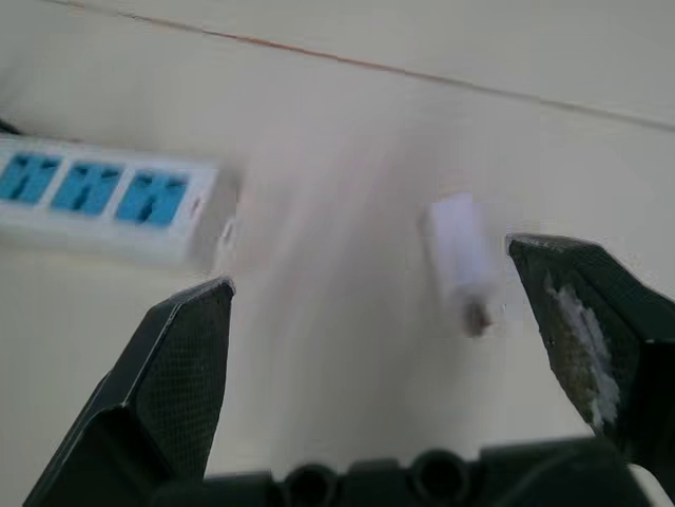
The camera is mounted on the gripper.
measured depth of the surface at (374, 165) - 22.7 centimeters.
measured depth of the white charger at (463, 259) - 19.5 centimeters.
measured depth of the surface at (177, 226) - 19.3 centimeters.
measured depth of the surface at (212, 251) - 20.4 centimeters.
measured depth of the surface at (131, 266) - 20.1 centimeters.
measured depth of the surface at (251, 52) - 27.3 centimeters.
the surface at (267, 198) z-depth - 21.9 centimeters.
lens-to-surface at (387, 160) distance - 22.8 centimeters.
